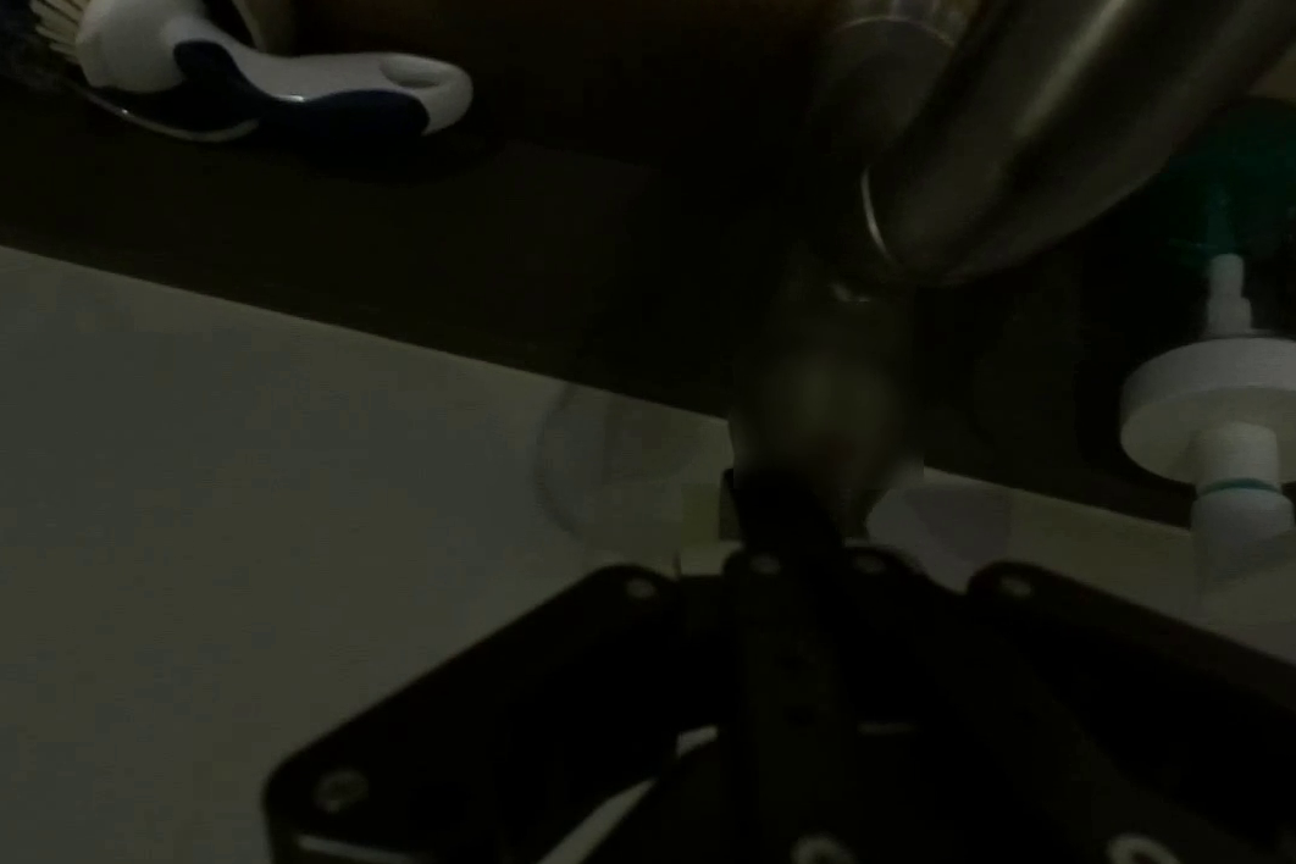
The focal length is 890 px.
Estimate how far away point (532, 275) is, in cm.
38.0
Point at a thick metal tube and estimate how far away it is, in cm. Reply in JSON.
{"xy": [1083, 83], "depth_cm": 10.7}
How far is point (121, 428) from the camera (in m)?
0.368
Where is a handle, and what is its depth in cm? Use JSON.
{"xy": [366, 93], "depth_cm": 33.3}
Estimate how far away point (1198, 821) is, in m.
0.074
